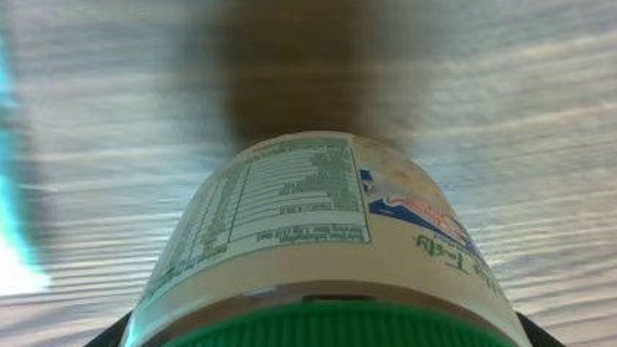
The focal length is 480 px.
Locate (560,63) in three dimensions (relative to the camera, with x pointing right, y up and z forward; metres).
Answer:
(0.070, 0.030, 0.127)

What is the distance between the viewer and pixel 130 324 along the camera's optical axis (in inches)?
2.94

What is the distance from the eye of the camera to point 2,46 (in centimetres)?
12.4

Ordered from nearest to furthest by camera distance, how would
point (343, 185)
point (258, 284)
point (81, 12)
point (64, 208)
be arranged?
1. point (258, 284)
2. point (343, 185)
3. point (81, 12)
4. point (64, 208)

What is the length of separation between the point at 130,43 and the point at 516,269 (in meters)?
0.141

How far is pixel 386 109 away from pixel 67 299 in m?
0.124

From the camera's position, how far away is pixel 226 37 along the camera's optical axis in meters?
0.124

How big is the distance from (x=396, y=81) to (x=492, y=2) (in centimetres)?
3.2

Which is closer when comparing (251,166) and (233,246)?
(233,246)

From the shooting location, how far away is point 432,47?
0.410 ft

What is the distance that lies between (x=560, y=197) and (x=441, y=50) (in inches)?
2.55

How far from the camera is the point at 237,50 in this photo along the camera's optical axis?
12.5 centimetres

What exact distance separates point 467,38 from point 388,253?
80mm

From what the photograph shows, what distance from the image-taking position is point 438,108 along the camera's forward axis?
0.437ft

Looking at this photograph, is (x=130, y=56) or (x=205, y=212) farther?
(x=130, y=56)

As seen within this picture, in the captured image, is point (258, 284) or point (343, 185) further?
point (343, 185)

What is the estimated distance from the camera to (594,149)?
139 millimetres

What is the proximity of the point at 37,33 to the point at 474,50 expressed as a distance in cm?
11.3

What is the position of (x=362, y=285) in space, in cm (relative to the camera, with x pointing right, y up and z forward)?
(0.7, -1.4, 6.1)

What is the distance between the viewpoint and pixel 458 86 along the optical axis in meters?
0.130

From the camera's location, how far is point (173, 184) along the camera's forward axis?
14.5cm

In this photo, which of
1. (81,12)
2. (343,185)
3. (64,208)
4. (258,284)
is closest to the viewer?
(258,284)

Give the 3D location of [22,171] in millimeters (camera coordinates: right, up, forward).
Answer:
(-82, 1, 142)
